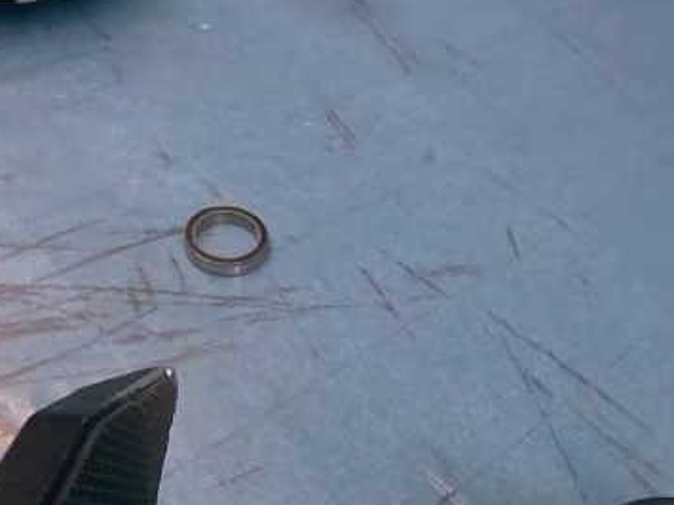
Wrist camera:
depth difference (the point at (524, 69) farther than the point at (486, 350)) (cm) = 8.5
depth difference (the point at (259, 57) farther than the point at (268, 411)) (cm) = 8.2
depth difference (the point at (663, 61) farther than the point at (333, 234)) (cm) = 9.2
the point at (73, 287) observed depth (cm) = 17.2
